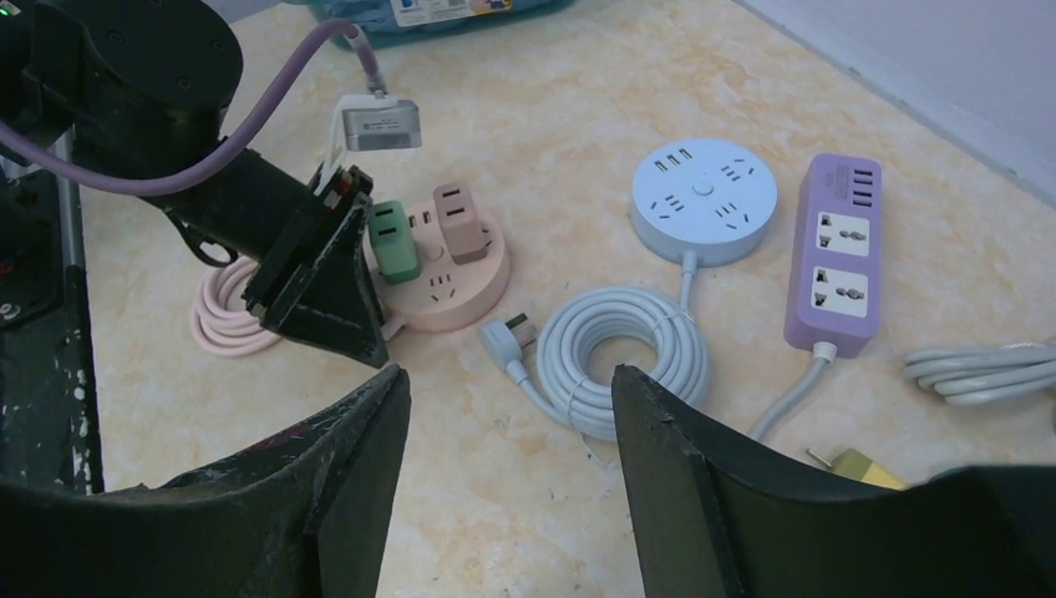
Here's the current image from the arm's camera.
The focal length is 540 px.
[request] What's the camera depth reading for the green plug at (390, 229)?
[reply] about 0.371 m
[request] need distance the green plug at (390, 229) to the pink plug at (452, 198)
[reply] about 0.048 m
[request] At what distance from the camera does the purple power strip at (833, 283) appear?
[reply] about 0.357 m
